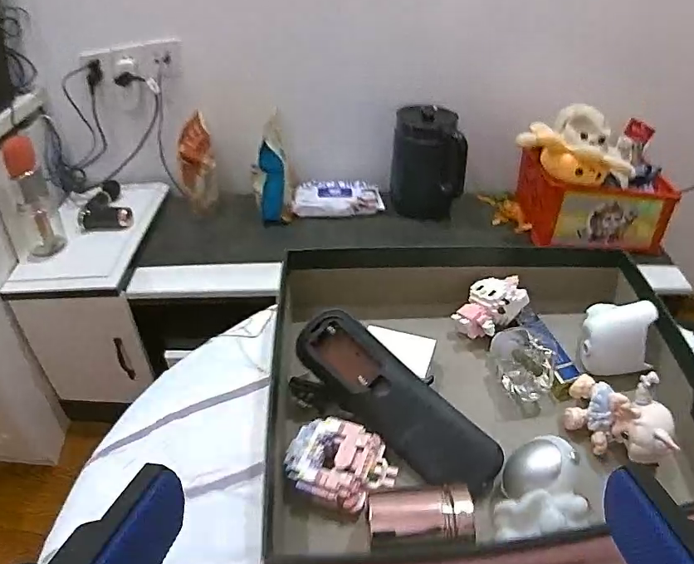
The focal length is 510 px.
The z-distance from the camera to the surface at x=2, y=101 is 91.2 centimetres.
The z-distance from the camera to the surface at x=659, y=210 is 96.9 centimetres.
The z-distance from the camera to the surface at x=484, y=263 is 39.5 centimetres.
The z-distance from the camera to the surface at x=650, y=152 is 115.2 centimetres.
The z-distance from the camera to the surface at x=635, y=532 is 8.4 centimetres.
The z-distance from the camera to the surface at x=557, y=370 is 33.6 centimetres.
